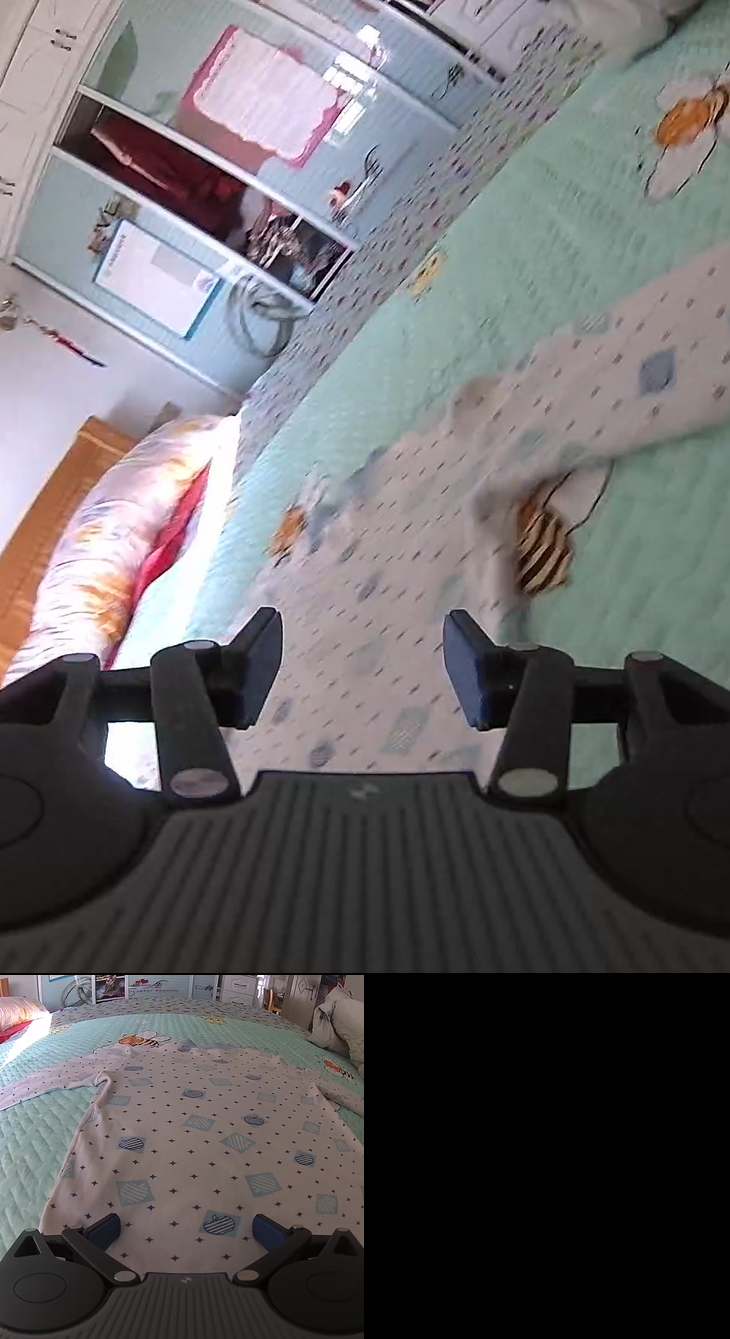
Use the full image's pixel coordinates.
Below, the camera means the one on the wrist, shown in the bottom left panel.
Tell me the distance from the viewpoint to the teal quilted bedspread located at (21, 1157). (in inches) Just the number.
7.0
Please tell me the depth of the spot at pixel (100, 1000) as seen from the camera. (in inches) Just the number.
69.0
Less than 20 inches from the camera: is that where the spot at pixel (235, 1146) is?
Yes.
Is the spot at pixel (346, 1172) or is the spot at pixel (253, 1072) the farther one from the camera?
spot at pixel (253, 1072)
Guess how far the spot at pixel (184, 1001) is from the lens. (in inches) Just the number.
40.8
